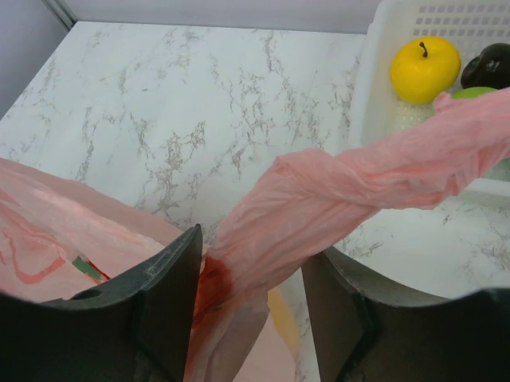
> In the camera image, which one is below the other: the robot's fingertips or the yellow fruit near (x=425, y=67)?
the robot's fingertips
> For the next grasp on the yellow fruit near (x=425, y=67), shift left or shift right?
right
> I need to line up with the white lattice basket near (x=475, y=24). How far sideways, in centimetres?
right by 27.8cm
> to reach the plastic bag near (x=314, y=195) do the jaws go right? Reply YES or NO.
YES
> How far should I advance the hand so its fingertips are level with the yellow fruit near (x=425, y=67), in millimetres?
271mm
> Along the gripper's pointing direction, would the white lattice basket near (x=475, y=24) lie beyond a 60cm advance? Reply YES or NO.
NO
